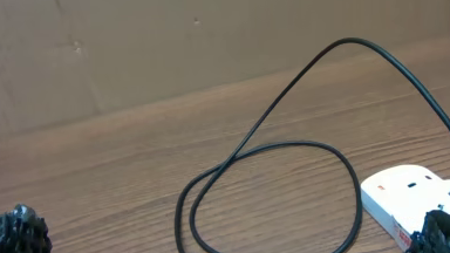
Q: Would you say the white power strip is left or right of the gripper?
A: right
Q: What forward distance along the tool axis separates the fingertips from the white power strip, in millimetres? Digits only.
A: 177
